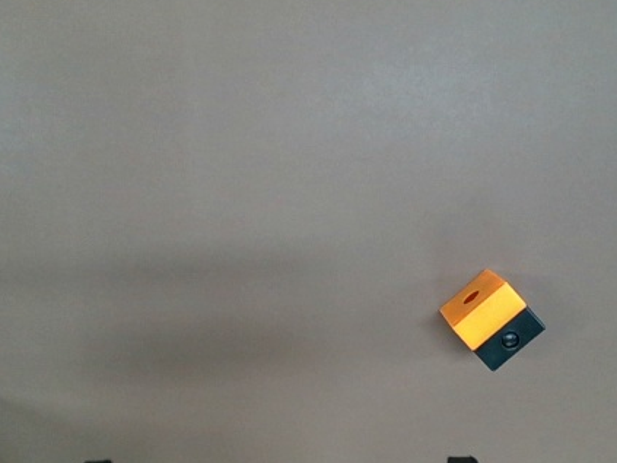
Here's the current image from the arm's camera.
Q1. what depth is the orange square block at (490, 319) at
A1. Looks like 0.557 m.

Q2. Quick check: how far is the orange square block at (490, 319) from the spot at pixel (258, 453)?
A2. Approximately 0.321 m.

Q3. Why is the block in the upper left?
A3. The block isn't in the upper left; it's towards the lower right.

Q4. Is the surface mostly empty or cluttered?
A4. Mostly empty

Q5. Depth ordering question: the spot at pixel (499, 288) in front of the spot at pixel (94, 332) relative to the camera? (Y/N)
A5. Y

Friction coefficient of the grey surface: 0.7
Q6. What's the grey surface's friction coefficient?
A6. The grey surface's friction coefficient is 0.7.

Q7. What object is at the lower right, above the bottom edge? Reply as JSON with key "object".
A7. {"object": "small orange and black block"}

